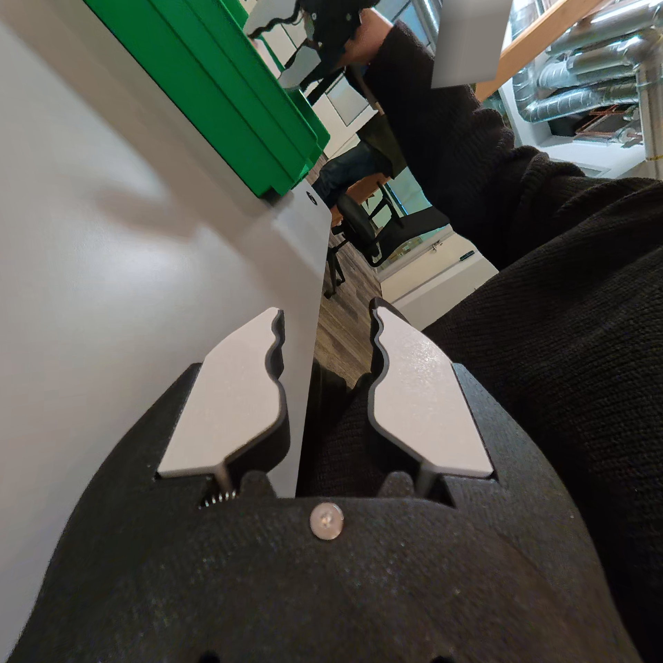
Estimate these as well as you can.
Pixel column 118, row 120 is how far from the camera (cm)? -> Approximately 21.6 cm.
Pixel column 458, row 483 is how far from the camera (cm)? -> Approximately 5.9 cm.
Pixel column 561, row 604 is how far from the camera (cm)? -> Approximately 4.3 cm.
Pixel column 488, row 365 is how far from the camera (cm)? -> Approximately 26.0 cm.
Pixel column 351, row 292 is how far from the camera (cm)? -> Approximately 292.3 cm.
